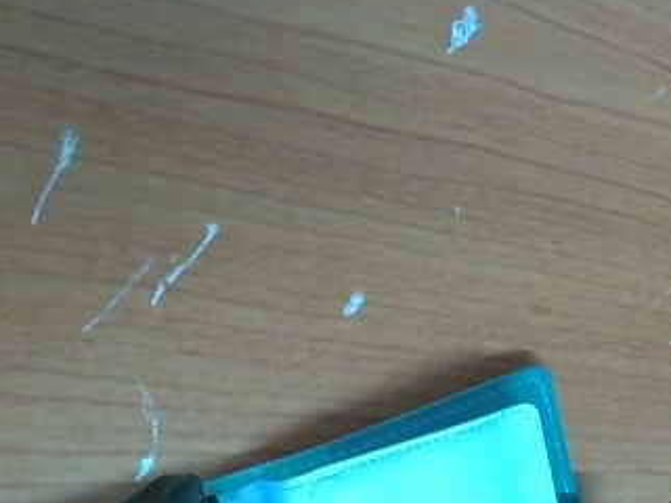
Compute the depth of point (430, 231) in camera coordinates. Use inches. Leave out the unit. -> 7.5
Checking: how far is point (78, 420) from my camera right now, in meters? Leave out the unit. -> 0.164
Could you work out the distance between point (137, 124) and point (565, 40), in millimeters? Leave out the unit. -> 109
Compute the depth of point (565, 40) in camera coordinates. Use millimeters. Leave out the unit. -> 205
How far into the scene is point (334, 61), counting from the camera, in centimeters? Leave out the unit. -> 18.3
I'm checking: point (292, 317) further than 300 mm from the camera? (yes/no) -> no
